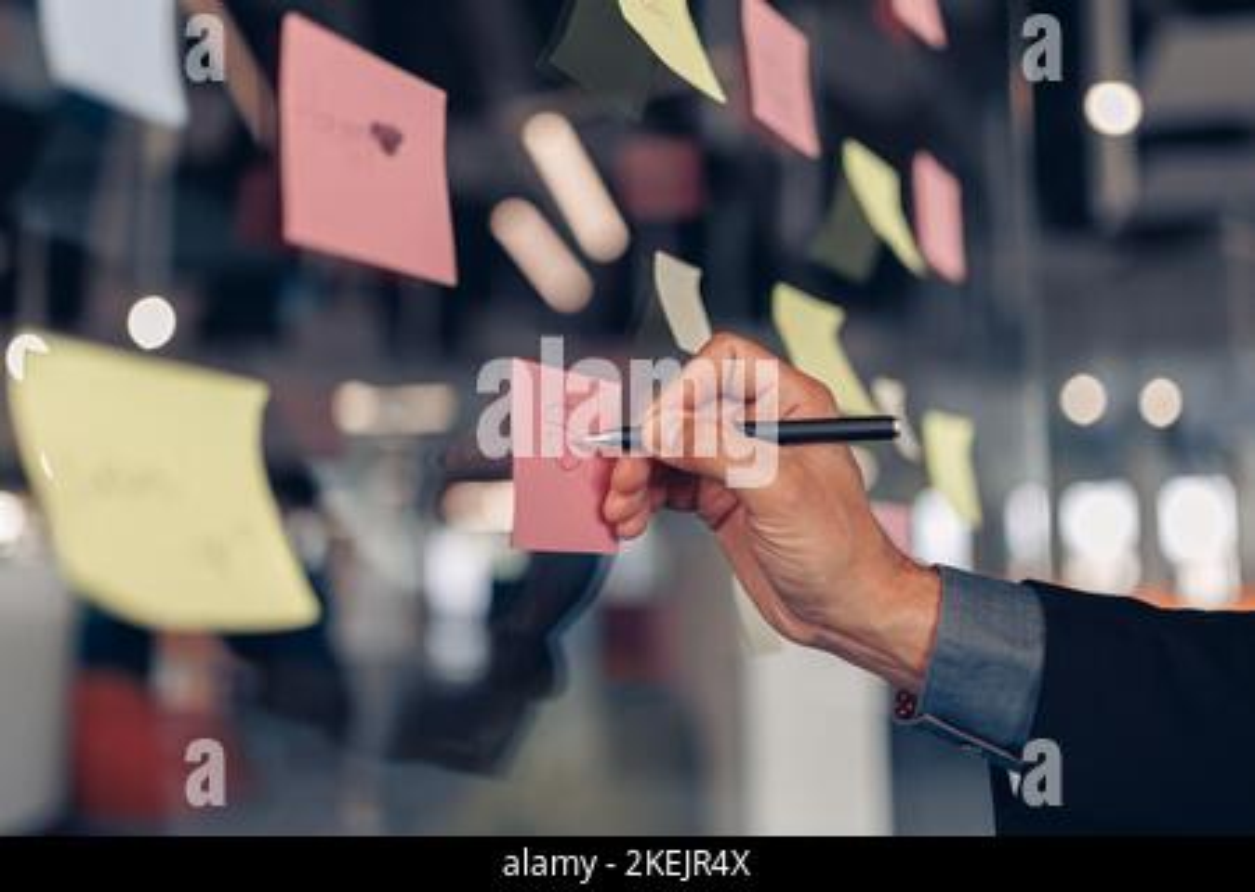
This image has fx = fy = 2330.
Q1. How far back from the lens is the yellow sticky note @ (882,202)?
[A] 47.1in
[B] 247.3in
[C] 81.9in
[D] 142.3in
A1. [A]

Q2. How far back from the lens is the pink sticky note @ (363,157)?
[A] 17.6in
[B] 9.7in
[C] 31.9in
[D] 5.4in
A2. [C]

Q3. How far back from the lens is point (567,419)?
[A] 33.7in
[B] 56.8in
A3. [A]

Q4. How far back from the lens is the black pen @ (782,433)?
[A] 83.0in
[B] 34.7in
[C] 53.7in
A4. [B]

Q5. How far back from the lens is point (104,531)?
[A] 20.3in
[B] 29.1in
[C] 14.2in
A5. [B]

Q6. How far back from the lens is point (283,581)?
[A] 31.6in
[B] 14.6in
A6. [A]

